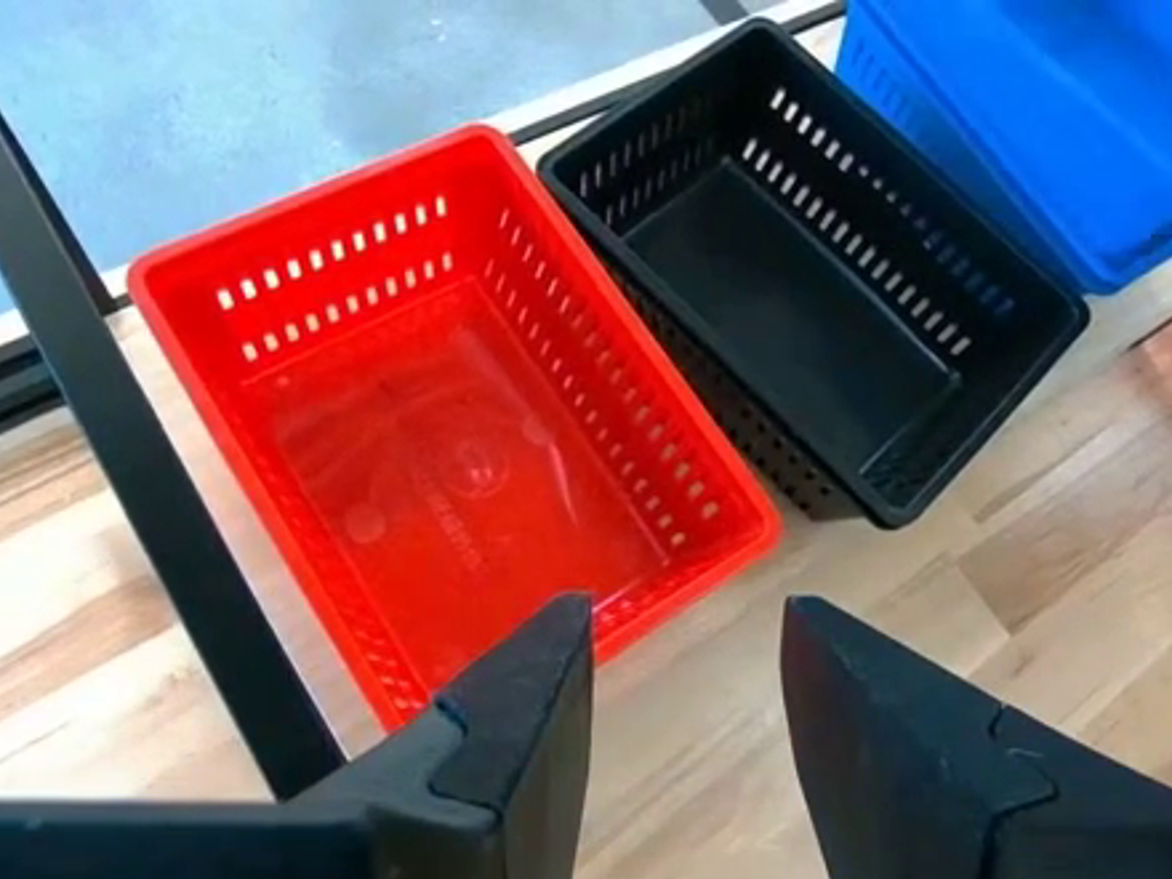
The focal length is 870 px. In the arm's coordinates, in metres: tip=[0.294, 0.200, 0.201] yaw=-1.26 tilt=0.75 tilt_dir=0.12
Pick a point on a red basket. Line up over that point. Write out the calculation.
Red basket: pixel (443, 424)
Spot straight below the gripper: (545, 769)
Offset right in the image: about -0.044 m
Offset up in the image: about 0.106 m
Image right, in the arm's axes = (cos(yaw), sin(yaw)) = (cos(-1.26), sin(-1.26)) = (0.306, -0.952)
Image up, in the arm's axes = (-sin(yaw), cos(yaw)) = (0.952, 0.306)
Move = offset right * image right + offset up * image up = -0.044 * (0.306, -0.952) + 0.106 * (0.952, 0.306) = (0.087, 0.074) m
Goal = tip + move = (0.294, 0.200) + (0.087, 0.074) = (0.381, 0.274) m
Distance to move = sqrt(0.087^2 + 0.074^2) = 0.114 m
Already lined up (within 0.02 m)? 0.114 >= 0.02, so no
